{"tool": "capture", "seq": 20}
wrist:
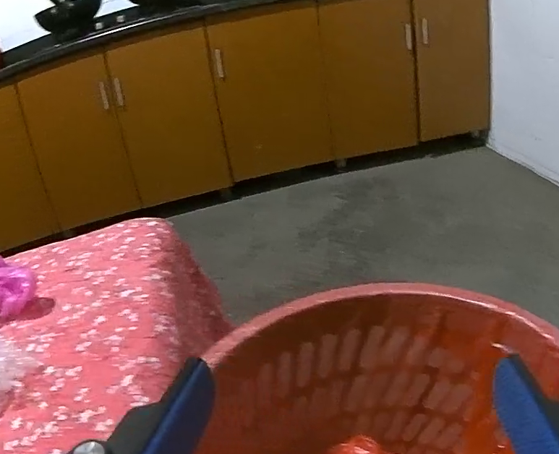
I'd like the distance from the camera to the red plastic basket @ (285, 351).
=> 31.8 cm.
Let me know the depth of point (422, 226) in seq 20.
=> 134.2 cm.
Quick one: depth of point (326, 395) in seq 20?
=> 34.4 cm.
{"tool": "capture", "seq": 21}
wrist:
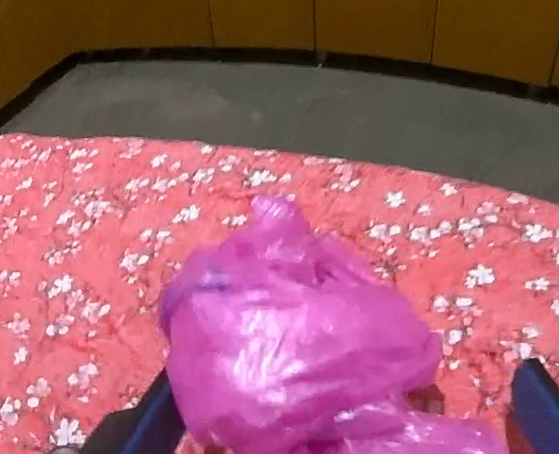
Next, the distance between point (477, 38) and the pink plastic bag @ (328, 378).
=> 131.8 cm.
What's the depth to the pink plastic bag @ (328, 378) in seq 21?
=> 7.8 cm.
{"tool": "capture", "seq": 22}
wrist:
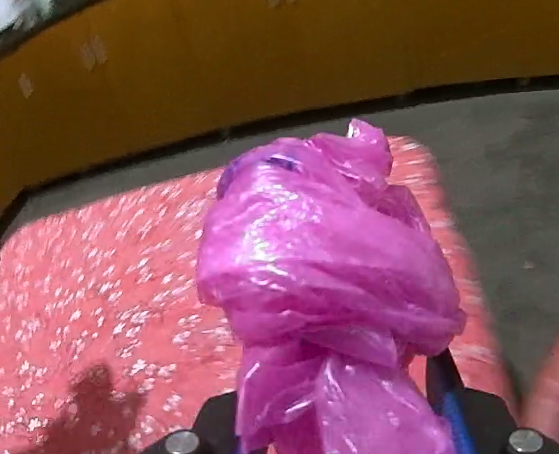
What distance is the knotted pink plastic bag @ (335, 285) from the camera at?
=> 8.7 cm.
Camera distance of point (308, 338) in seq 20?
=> 32.6 cm.
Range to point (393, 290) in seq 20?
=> 32.3 cm.
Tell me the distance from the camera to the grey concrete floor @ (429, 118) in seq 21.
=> 113.8 cm.
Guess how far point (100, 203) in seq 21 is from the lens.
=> 21.6 cm.
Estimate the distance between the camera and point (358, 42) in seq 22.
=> 142.8 cm.
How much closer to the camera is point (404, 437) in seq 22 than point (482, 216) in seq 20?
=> 125.4 cm.
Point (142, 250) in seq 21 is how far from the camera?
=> 18.9 cm.
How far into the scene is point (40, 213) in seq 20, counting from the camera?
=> 162.0 cm.
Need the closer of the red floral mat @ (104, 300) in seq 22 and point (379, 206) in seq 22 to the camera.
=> Point (379, 206) in seq 22.
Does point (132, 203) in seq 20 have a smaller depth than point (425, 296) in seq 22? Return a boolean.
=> False
